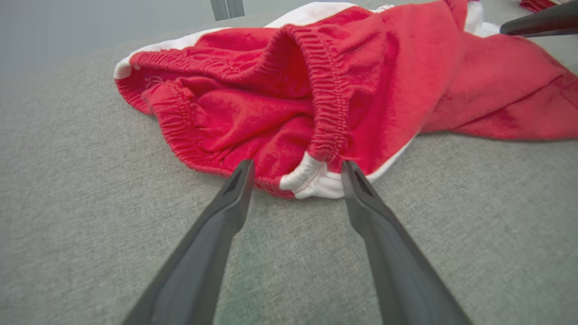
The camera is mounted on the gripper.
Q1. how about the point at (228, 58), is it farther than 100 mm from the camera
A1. yes

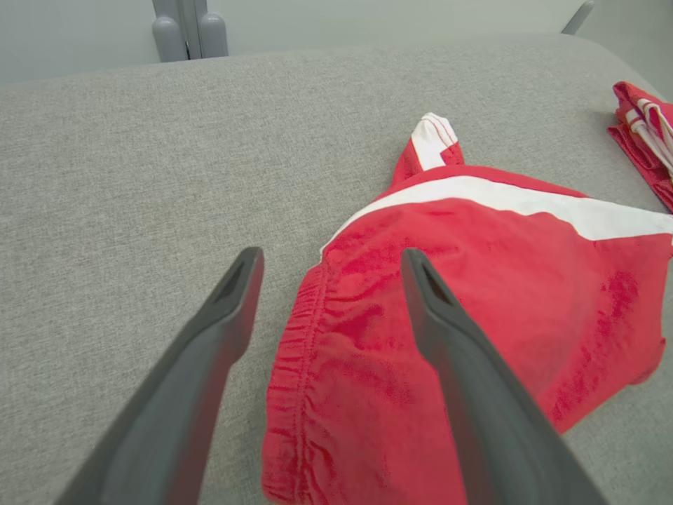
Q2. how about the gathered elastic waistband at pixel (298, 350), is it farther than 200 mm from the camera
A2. no

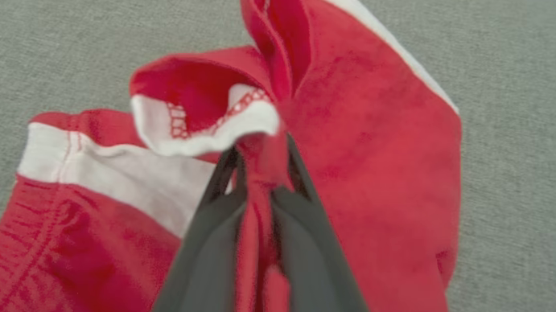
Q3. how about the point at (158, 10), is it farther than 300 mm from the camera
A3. no

